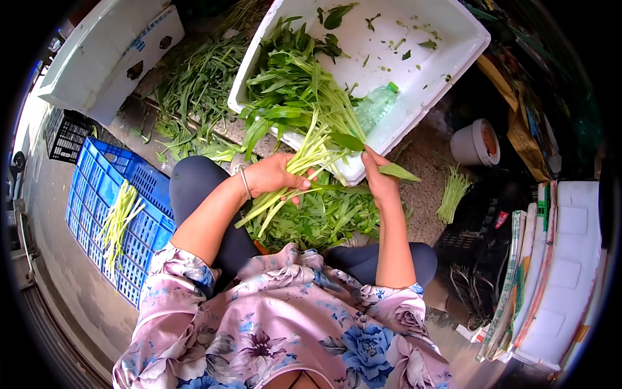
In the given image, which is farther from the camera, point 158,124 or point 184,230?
point 158,124

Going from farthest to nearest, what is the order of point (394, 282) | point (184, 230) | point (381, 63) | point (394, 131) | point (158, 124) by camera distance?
point (158, 124) → point (381, 63) → point (394, 131) → point (394, 282) → point (184, 230)

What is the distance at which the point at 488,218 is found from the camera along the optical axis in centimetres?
56.5

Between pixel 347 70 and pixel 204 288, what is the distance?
2.197ft

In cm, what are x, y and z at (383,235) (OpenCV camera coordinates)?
(13.9, 6.2, 36.9)

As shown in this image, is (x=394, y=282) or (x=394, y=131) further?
(x=394, y=131)

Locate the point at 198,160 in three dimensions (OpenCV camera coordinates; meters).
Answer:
(-0.193, -0.072, 0.293)

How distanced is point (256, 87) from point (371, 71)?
1.138ft

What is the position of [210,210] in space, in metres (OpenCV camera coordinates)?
(-0.154, 0.011, 0.274)

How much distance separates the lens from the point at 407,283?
1.073 ft

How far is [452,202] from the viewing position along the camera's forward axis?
2.405ft

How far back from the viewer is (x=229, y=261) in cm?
37.1

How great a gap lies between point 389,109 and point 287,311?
0.600 meters

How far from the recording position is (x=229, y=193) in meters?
0.284

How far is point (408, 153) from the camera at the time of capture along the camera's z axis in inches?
29.33

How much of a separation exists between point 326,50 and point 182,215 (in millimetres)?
583

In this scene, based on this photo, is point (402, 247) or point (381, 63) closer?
point (402, 247)

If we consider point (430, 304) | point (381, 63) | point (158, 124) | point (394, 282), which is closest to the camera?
point (394, 282)

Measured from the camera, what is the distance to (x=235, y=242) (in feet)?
1.254

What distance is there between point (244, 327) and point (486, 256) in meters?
0.720

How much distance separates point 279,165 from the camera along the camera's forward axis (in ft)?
1.044

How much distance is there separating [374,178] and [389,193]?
0.038 m

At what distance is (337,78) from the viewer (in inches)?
21.21
